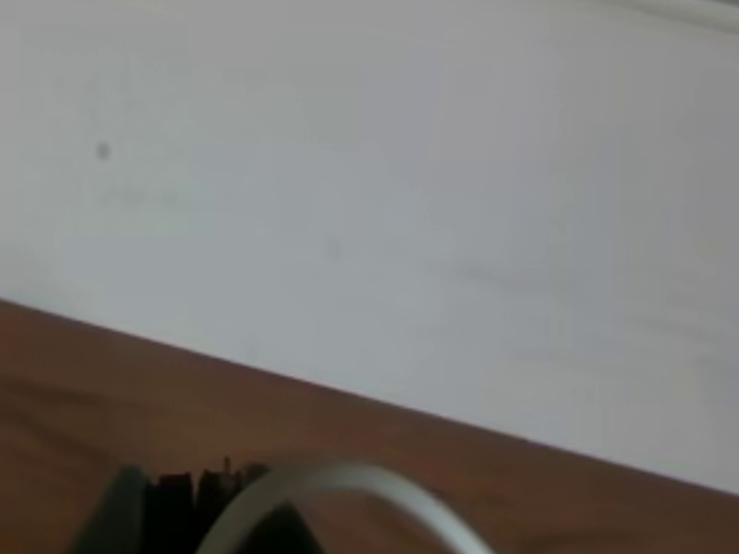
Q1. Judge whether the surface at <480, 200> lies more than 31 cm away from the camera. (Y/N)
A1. Y.

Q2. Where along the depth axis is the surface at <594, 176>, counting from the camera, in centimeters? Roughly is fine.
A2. Estimated at 60 cm.

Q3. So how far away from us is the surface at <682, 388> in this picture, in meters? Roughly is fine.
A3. I'd estimate 0.71 m.

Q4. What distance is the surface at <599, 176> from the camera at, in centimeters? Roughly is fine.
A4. 60 cm from the camera.

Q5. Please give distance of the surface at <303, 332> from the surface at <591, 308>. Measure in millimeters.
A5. My estimate is 211 mm.

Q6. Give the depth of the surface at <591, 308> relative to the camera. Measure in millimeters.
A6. 663 mm, roughly.

